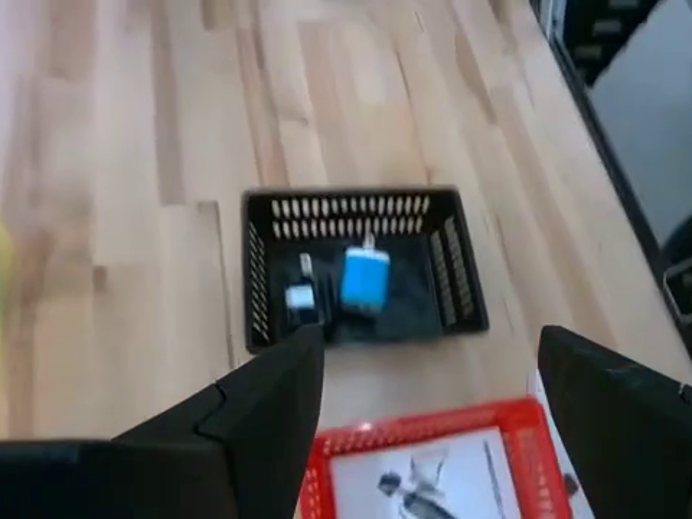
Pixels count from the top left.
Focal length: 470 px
**Question:** how far is the red bin at [430, 464] from point [19, 330] in real life
Answer in a sentence.
**Answer:** The distance of point [19, 330] from the red bin at [430, 464] is about 28.7 cm.

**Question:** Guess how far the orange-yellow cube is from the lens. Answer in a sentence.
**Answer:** No orange-yellow cube in view, so I can't say.

**Question:** How far off is point [603, 247] from whoever took this picture? Answer in a sentence.
**Answer:** The photo places point [603, 247] at a depth of 41.6 cm.

**Question:** Give a pixel on the blue cube, and its distance along the optical axis in cm.
**Answer:** [365, 278], 32.6 cm

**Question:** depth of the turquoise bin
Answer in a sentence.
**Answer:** I can't tell, because I don't see any turquoise bin.

**Question:** the depth at point [302, 309]? Answer in a sentence.
**Answer:** The z-distance from the camera to point [302, 309] is 32.3 cm.

